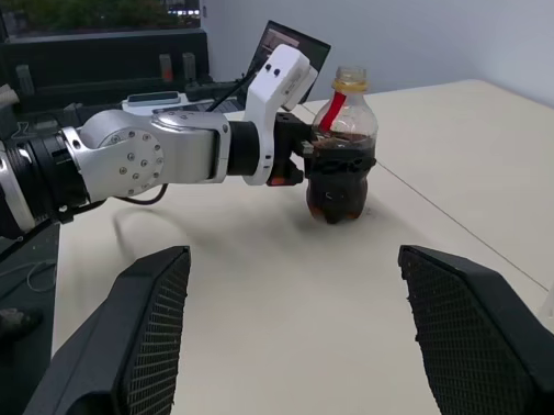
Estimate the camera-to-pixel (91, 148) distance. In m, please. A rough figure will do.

The camera sees pixel (91, 148) at a depth of 0.30 m.

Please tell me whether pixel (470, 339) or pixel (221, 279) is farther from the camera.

Seen from the camera, of pixel (470, 339) and pixel (221, 279) the further one is pixel (221, 279).

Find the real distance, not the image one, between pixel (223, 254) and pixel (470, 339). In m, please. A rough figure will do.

The distance of pixel (223, 254) from pixel (470, 339) is about 0.33 m.

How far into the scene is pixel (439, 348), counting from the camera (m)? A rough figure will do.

Measured from the camera, pixel (439, 348) is 0.09 m away.

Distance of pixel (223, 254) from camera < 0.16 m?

no

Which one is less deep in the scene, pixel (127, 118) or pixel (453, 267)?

Of pixel (127, 118) and pixel (453, 267), nearest the camera position is pixel (453, 267).

